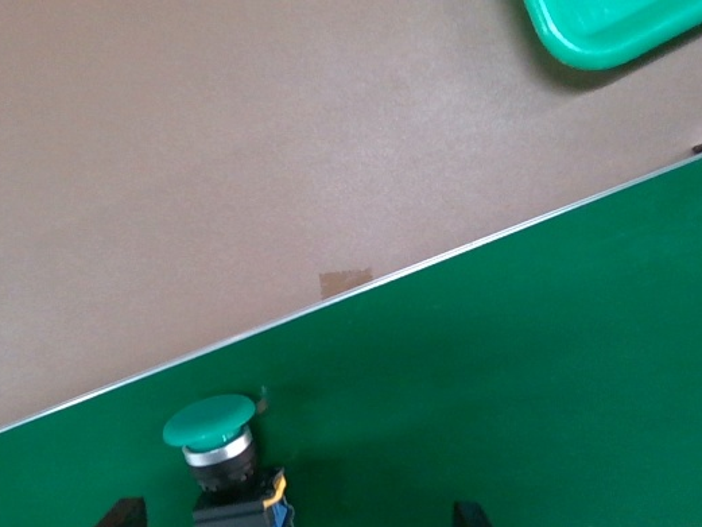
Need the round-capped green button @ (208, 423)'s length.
3.8 cm

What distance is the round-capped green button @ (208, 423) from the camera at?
21.6 cm

